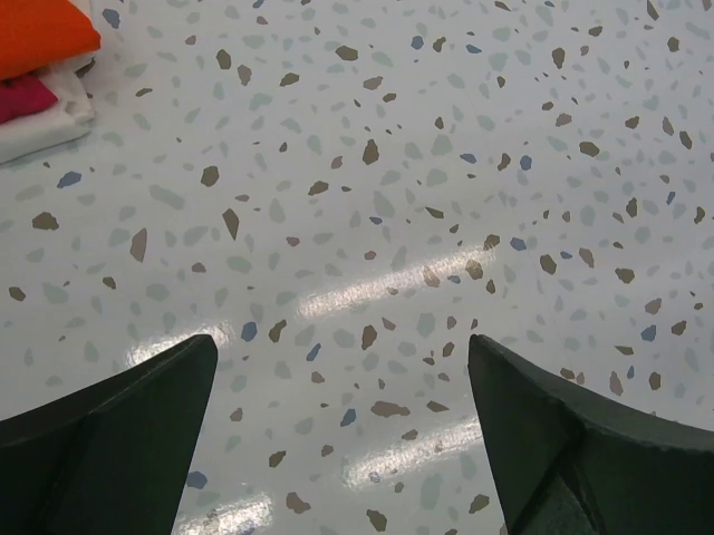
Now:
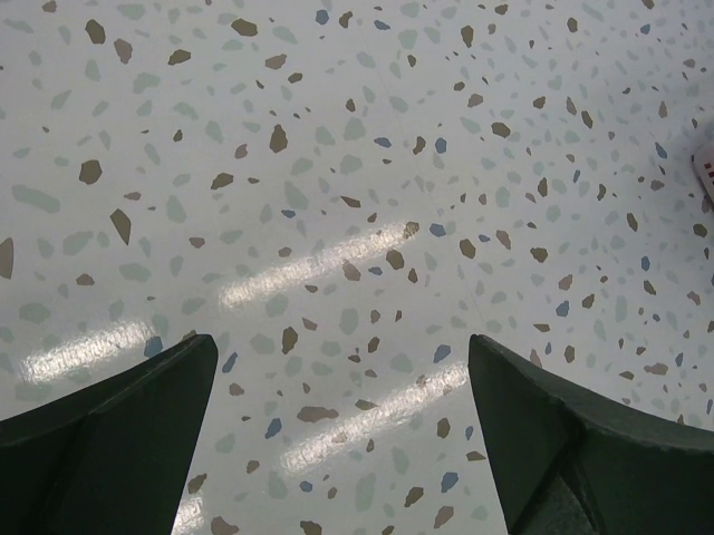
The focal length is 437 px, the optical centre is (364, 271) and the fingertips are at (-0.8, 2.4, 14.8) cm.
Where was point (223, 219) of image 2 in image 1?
[317, 222]
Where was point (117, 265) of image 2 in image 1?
[225, 257]
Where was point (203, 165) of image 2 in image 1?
[303, 173]
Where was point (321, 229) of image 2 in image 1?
[405, 236]
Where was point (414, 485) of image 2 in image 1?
[480, 492]
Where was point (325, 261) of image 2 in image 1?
[406, 266]
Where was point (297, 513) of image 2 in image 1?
[364, 501]
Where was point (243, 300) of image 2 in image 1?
[329, 296]
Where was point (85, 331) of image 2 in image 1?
[195, 312]
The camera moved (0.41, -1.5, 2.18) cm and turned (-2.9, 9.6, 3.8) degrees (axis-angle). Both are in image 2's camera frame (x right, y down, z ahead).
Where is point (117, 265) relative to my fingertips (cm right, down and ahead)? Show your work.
In image 1: (225, 257)
Lens distortion: small, but the parallax is too slight for a reliable depth
Depth ≈ 30.7 cm
Right of the camera = (x − centre x) × depth / focal length = (117 − 364) × 30.7 / 437 = -17.4 cm
Down from the camera = (y − centre y) × depth / focal length = (265 − 271) × 30.7 / 437 = -0.4 cm
Offset = (right, down, depth) − fingertips = (-17.4, -0.4, 30.7) − (-0.8, 2.4, 14.8) = (-16.6, -2.8, 15.9) cm
Would the fingertips close on that exact spot? no
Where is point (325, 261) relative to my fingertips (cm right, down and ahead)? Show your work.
In image 1: (406, 266)
Lens distortion: small
With the camera's turn undone = (406, 266) rotated by (2.9, -9.6, -3.8) degrees = (331, 244)
Shift in y = 244 − 261 = -17 px
Pixels from centre = 244 − 271 = -27 px
Depth = (focal length × move down − pixels from centre × move ahead) / shift = (437 × (-1.5) − (-27) × 2.18) / (-17) = (-655.5 − (-58.86)) / (-17) = -596.64 / (-17) = 35.1 cm
Right of the camera = (x − centre x) × depth / focal length = (325 − 364) × 35.1 / 437 = -3.1 cm
Down from the camera = (y − centre y) × depth / focal length = (261 − 271) × 35.1 / 437 = -0.8 cm
Offset = (right, down, depth) − fingertips = (-3.1, -0.8, 35.1) − (-0.8, 2.4, 14.8) = (-2.3, -3.2, 20.3) cm
Would the fingertips close on that exact spot? no
